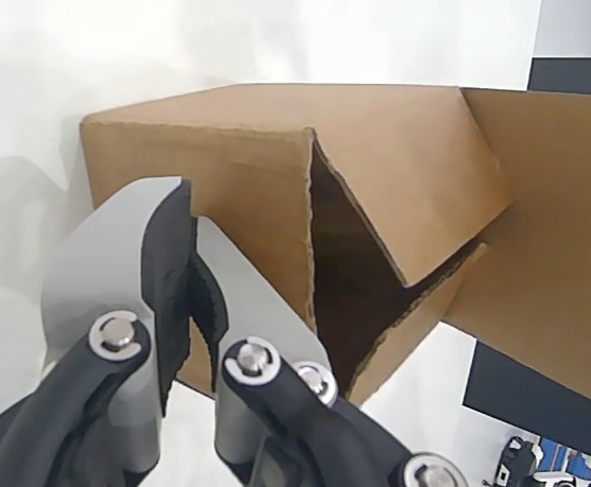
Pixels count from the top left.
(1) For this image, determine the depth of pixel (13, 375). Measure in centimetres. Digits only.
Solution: 14.1
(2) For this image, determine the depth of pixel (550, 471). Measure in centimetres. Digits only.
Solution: 636.3
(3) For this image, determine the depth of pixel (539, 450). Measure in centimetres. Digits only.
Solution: 613.0
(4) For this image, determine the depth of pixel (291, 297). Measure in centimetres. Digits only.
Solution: 12.3
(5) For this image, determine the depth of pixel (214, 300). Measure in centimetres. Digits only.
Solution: 10.1
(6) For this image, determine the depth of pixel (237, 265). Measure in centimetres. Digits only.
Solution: 11.1
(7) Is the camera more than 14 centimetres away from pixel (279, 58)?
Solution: yep
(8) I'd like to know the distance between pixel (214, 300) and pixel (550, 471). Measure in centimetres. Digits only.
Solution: 735.0
